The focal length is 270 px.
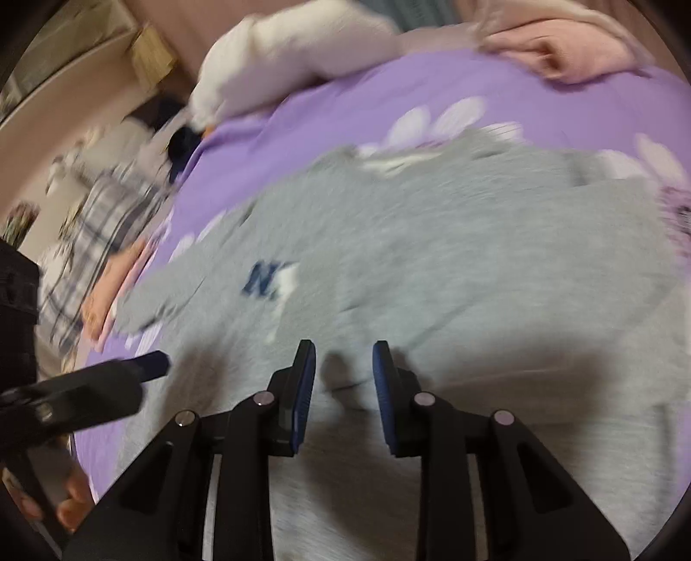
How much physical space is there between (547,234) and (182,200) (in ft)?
1.891

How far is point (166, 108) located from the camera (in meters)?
0.924

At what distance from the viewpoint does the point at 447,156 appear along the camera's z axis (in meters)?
0.216

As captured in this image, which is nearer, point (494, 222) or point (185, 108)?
point (494, 222)

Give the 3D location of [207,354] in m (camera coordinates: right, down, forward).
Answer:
(-0.115, 0.060, 0.192)

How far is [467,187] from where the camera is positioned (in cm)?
18.4

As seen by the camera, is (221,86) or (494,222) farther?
(221,86)

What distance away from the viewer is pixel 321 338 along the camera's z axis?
0.520ft

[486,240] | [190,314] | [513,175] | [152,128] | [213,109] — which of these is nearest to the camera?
[486,240]

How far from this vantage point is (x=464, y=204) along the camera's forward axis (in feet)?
0.572

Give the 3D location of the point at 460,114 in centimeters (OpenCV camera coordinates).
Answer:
(12.9, -19.0, 23.7)

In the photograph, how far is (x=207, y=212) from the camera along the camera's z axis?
0.411 m

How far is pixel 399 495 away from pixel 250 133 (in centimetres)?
55.7

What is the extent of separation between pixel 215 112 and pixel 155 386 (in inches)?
20.13

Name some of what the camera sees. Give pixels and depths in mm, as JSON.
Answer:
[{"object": "white pillow", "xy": [294, 56], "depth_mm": 298}]

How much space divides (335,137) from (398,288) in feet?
0.899

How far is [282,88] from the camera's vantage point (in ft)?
1.238

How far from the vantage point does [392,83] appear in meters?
0.298
